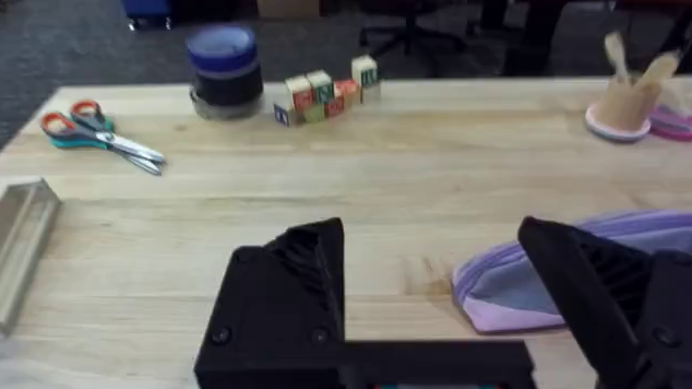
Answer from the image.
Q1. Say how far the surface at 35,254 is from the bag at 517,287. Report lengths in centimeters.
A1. 48.8 cm

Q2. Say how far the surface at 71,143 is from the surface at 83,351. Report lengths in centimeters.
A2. 33.4 cm

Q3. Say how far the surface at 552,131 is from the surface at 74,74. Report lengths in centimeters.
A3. 300.4 cm

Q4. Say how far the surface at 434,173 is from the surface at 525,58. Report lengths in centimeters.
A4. 118.0 cm

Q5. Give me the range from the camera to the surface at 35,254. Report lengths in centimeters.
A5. 42.5 cm

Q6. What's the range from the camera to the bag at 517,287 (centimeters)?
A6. 33.1 cm

